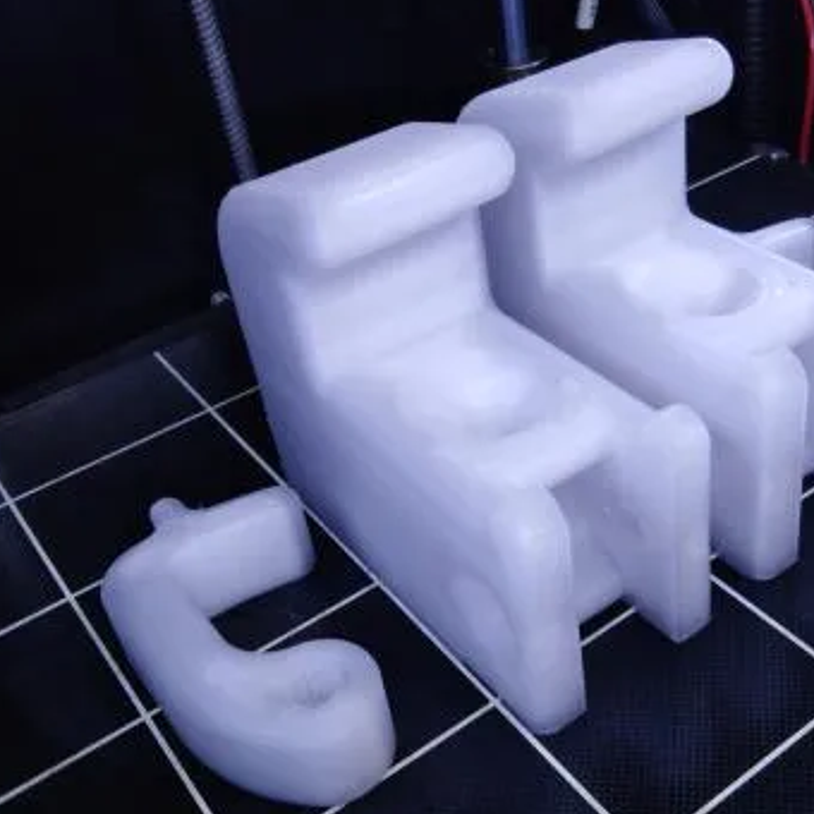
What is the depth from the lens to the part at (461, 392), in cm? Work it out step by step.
Edges: (225, 197), (582, 714)
Physical size across the view: about 10.1 cm
Apparent size = sqrt((582 - 225)^2 + (714 - 197)^2) = 628 px
Focal length: about 1150 px
Depth = focal length * physical size / apparent size = 1150 * 10.1 / 628 = 18.5 cm
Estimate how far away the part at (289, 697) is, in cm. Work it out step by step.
Edges: (173, 499), (323, 807)
Physical size across the view: about 5.4 cm
Apparent size = sqrt((323 - 173)^2 + (807 - 499)^2) = 343 px
Depth = focal length * physical size / apparent size = 1150 * 5.4 / 343 = 18.1 cm
